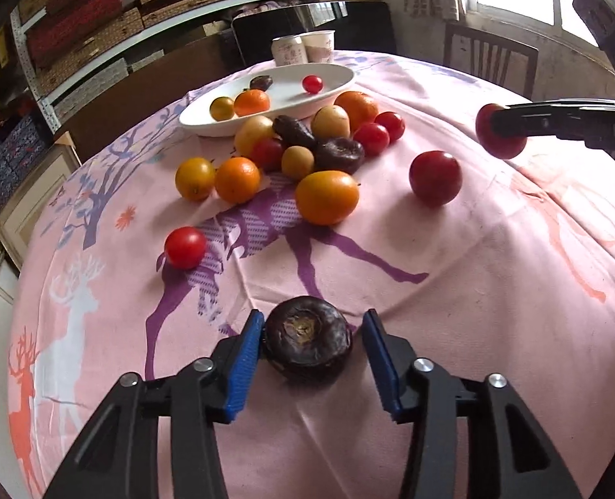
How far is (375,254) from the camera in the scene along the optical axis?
0.494 ft

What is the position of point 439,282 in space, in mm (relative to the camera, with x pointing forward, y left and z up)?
(128, -72, -18)

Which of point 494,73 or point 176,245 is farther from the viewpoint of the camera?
point 494,73

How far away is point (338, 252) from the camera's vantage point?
156mm

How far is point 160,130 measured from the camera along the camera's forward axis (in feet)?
1.29

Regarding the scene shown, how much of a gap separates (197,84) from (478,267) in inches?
48.77

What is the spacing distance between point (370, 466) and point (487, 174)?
22.0 centimetres

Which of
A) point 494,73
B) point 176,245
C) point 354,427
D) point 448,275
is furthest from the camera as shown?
point 494,73

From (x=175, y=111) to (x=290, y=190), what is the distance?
427 mm

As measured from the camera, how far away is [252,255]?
166mm

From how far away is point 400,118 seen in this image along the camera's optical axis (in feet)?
0.69

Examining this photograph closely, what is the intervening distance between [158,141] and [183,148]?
0.389 ft

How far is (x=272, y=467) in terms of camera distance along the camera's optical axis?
3.36 inches

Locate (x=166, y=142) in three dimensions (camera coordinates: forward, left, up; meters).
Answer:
(0.337, 0.221, 0.168)

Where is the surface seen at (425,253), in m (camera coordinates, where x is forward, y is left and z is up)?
(0.142, -0.070, -0.002)

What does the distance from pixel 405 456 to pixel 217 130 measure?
1.019ft

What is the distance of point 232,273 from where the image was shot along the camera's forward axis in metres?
0.16

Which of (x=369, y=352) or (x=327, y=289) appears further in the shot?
(x=327, y=289)

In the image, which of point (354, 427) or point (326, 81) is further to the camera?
point (326, 81)

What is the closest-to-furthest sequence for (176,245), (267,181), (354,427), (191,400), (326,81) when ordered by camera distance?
(191,400) < (354,427) < (176,245) < (267,181) < (326,81)

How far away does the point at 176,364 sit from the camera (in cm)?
12.5

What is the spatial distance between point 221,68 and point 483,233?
1239mm

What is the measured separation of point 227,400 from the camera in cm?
6.4
